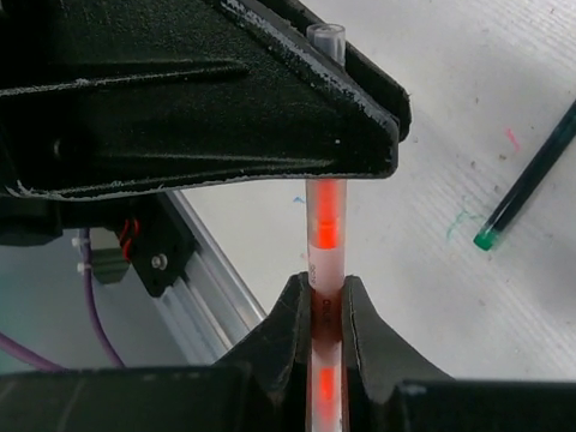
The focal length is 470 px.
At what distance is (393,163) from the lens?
0.311 ft

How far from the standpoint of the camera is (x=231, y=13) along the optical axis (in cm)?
8.5

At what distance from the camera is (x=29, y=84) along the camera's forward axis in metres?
0.10

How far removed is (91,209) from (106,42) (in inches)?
12.62

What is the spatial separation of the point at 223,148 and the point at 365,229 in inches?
7.73

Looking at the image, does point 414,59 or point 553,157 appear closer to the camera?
point 553,157

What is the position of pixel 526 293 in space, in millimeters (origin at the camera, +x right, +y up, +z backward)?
(118, -39, -225)

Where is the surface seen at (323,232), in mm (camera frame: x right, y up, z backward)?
(9, -4, -113)

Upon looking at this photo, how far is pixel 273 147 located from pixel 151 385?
0.07 m

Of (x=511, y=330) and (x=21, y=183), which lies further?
(x=511, y=330)

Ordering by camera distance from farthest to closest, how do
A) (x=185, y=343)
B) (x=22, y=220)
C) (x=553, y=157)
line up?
(x=185, y=343) → (x=22, y=220) → (x=553, y=157)

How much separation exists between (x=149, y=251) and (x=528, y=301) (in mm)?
302

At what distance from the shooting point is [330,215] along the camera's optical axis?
0.11 meters

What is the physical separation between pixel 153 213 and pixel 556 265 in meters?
0.31

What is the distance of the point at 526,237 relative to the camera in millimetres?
224

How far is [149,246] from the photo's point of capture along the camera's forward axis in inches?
16.28

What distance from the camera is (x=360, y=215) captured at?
0.29 meters

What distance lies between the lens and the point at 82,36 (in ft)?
0.31

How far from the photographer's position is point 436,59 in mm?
253

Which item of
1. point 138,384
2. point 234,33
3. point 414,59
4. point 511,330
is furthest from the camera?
point 414,59

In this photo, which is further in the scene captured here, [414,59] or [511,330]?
[414,59]

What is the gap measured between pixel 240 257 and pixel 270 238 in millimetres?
34

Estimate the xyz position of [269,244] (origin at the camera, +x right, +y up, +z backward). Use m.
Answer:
(-0.013, -0.020, -0.339)
